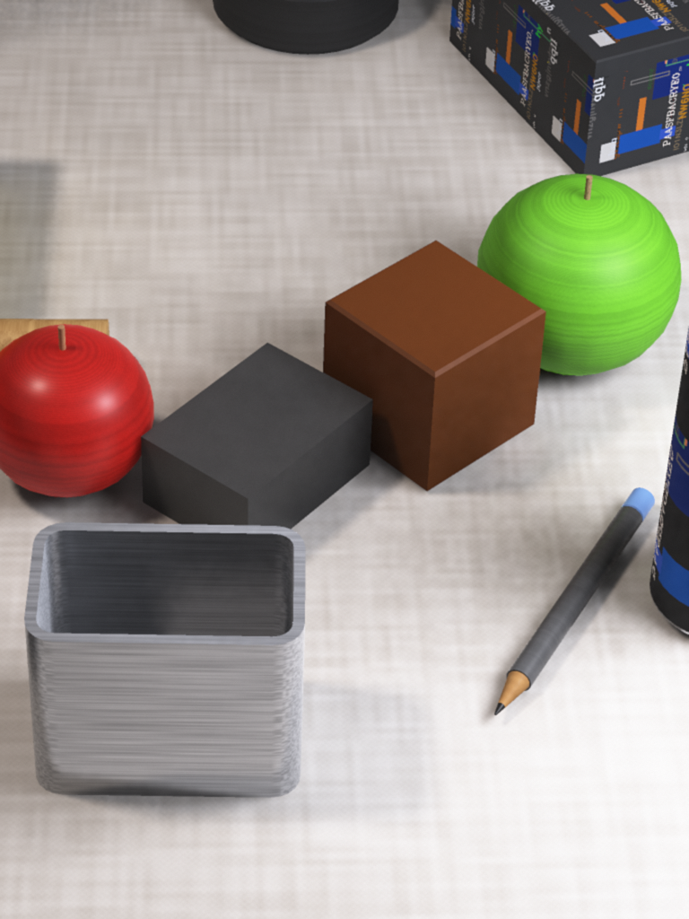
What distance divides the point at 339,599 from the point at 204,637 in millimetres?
128

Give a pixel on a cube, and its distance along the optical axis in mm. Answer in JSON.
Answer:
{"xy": [437, 361], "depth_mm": 960}

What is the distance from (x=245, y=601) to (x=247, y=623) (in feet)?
0.034

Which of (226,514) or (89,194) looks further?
(89,194)

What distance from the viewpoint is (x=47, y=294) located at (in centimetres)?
107.8

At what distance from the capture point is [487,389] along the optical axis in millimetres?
986

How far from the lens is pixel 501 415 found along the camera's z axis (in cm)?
100.3

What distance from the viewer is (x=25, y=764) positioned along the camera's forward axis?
0.886 metres

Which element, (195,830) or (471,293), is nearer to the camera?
(195,830)

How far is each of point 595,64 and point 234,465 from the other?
0.274 m

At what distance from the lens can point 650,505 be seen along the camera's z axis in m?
0.984

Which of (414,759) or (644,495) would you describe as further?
(644,495)

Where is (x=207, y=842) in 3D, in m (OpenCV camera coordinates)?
(-0.046, 0.127, 0.863)

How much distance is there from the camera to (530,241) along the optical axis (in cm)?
100.5

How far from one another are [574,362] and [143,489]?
17.8 centimetres

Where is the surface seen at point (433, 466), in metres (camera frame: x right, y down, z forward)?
(0.034, 0.003, 0.987)

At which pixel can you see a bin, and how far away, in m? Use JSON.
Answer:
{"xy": [166, 684], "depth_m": 0.841}

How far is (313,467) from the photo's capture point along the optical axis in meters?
0.969

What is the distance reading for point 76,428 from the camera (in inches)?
37.25
